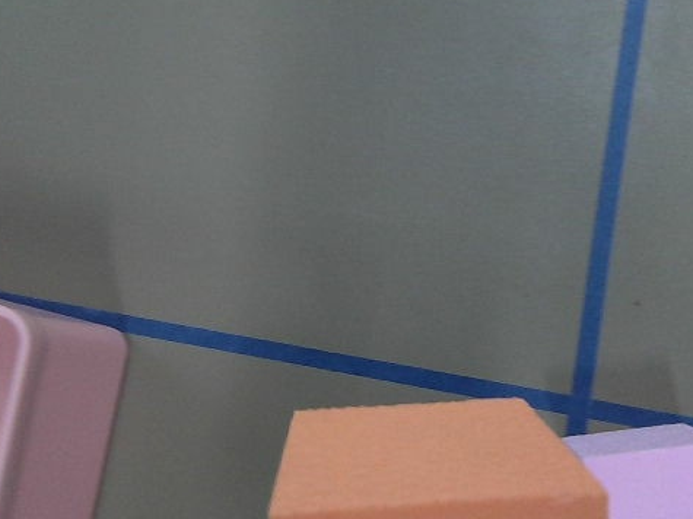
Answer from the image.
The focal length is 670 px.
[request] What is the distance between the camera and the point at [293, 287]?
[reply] It's 36.6 cm away.
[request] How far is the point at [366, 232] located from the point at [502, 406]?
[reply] Roughly 22.9 cm in a straight line.
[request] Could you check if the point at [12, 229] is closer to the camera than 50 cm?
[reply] Yes
